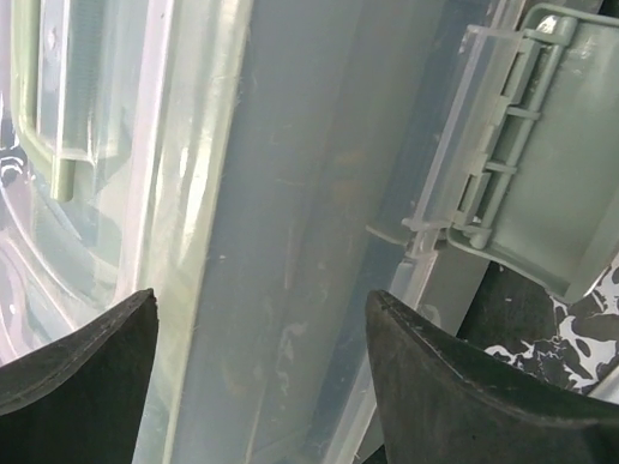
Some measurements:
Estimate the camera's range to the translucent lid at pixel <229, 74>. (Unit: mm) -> 139
